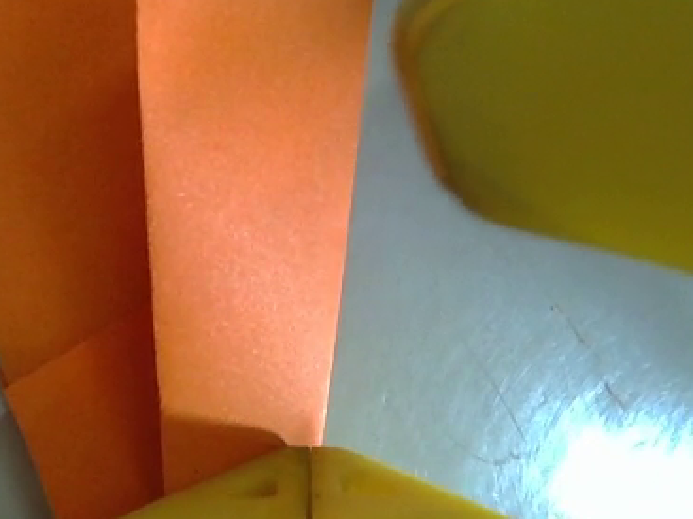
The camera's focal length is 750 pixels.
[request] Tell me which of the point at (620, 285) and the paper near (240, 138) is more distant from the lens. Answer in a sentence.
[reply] Of the point at (620, 285) and the paper near (240, 138), the one farther from the camera is the point at (620, 285).
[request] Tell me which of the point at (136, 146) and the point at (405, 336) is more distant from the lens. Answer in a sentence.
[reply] Of the point at (136, 146) and the point at (405, 336), the one farther from the camera is the point at (405, 336).
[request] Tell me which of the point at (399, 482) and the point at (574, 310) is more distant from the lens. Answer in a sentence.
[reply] Of the point at (399, 482) and the point at (574, 310), the one farther from the camera is the point at (574, 310).
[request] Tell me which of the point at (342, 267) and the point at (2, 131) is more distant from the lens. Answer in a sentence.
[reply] Of the point at (342, 267) and the point at (2, 131), the one farther from the camera is the point at (342, 267).
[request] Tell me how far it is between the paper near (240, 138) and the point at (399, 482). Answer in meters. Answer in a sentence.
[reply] The distance from the paper near (240, 138) to the point at (399, 482) is 0.042 m.
